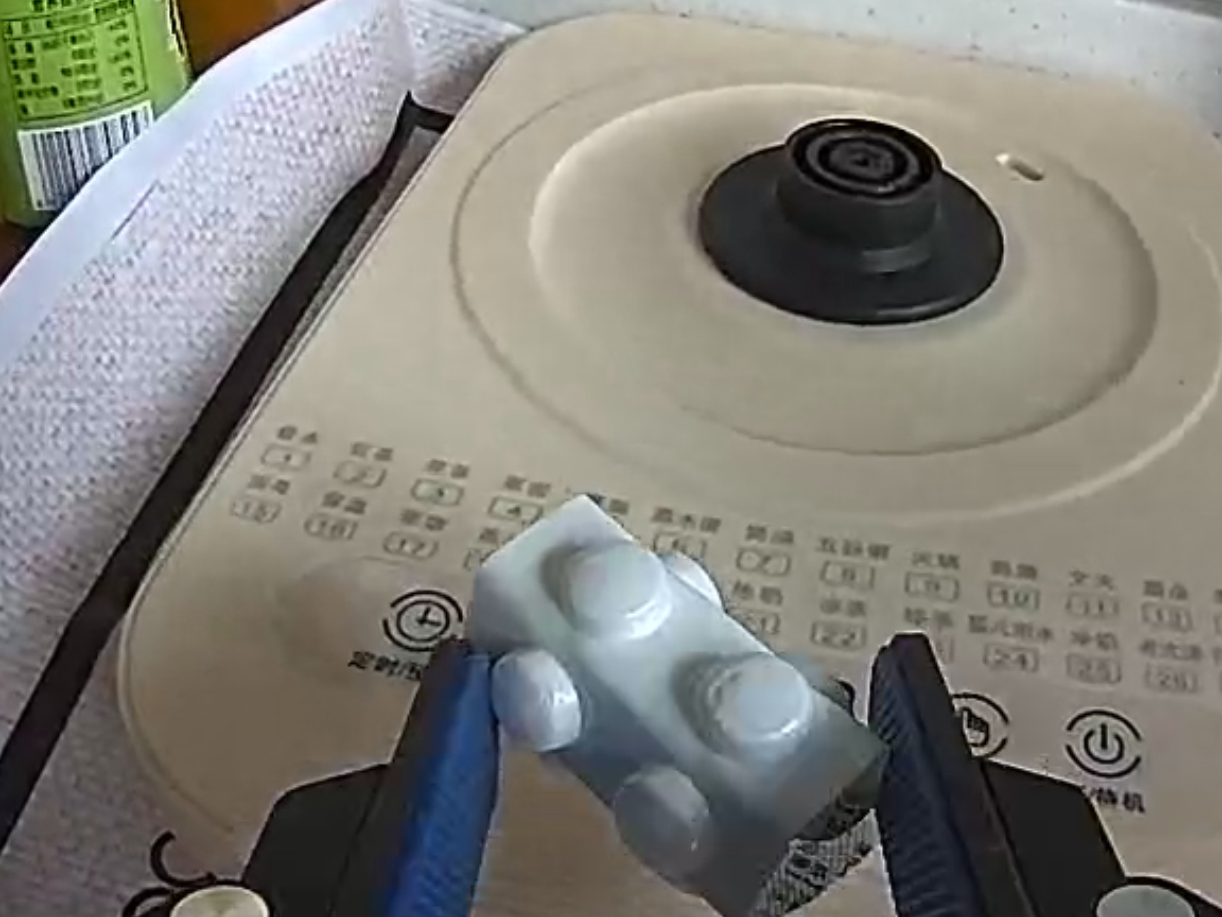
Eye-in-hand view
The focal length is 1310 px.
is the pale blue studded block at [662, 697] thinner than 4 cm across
yes
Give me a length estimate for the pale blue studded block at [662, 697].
~4.5 cm
